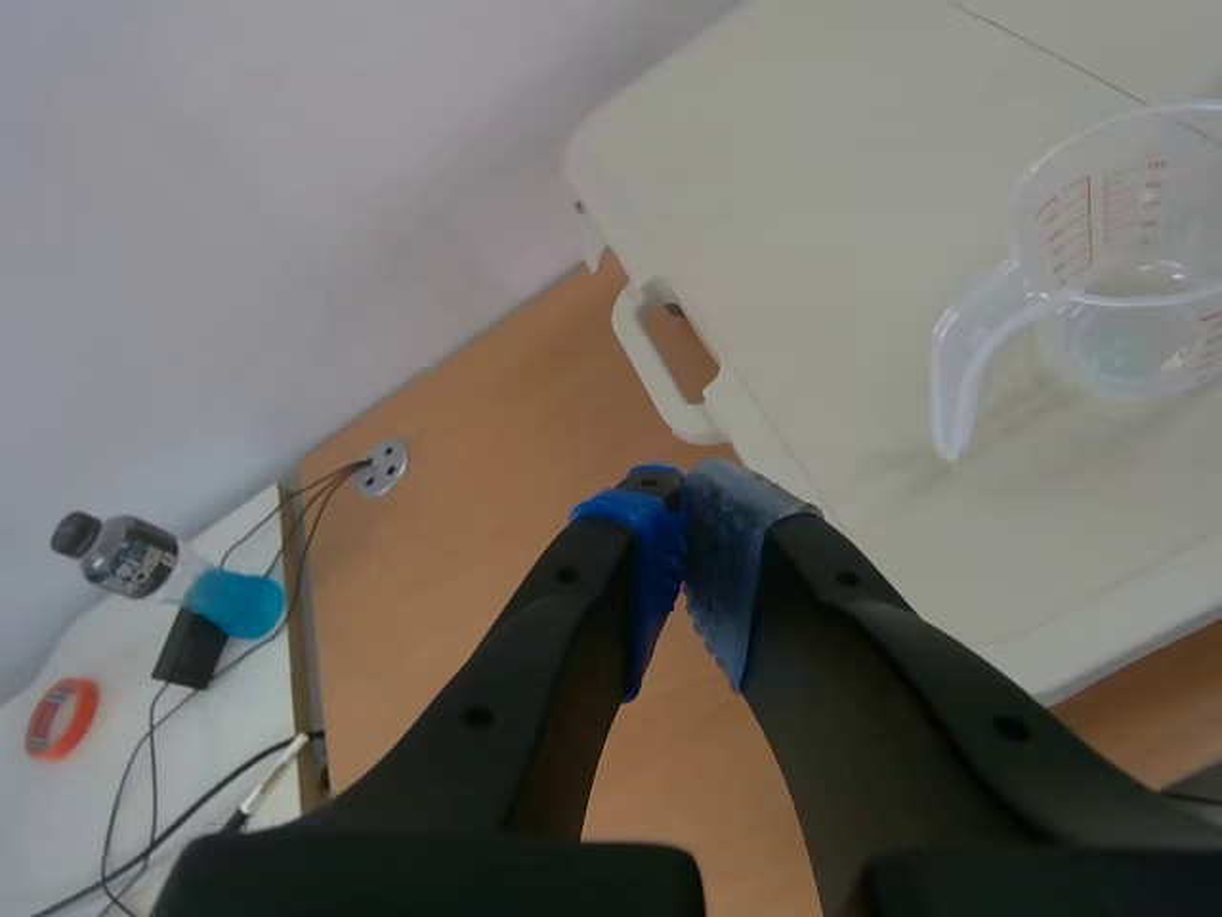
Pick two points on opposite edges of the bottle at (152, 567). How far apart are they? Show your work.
True size ≈ 22.3 cm
Edge pixels: (59, 525), (274, 624)
Apparent size = √((274 − 59)² + (624 − 525)²) = 237 px
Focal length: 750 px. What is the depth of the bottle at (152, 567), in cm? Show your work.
Depth = focal length × true size / apparent size = 750 × 22.3 / 237 = 70.6 cm
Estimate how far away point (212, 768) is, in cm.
73.5
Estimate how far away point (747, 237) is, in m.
0.464
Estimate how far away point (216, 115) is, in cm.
63.9
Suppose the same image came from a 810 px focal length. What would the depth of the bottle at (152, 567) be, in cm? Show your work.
Depth = focal length × true size / apparent size = 810 × 22.3 / 237 = 76.2 cm
